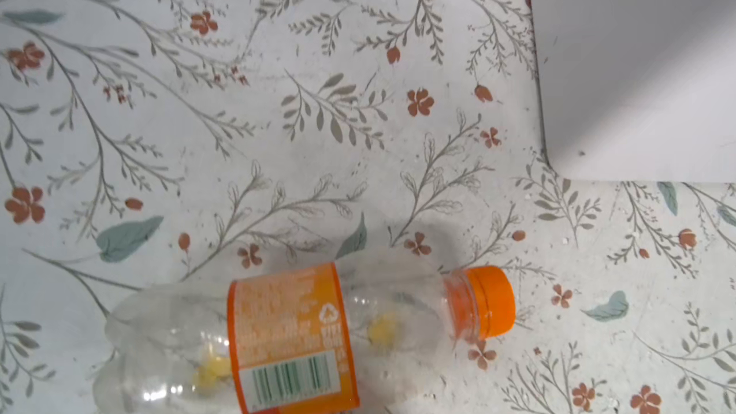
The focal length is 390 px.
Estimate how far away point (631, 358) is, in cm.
21.2
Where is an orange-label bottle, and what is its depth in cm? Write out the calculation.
Position in the image: (287, 319)
Opposite edges: (230, 358), (349, 335)
Size in pixels = √((349 - 230)² + (358 - 335)²) = 121 px
Real size ≈ 4.1 cm
Distance = focal length · real size / size in pixels = 390 · 4.1 / 121 = 13.2 cm
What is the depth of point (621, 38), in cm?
16.2
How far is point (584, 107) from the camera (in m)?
0.188
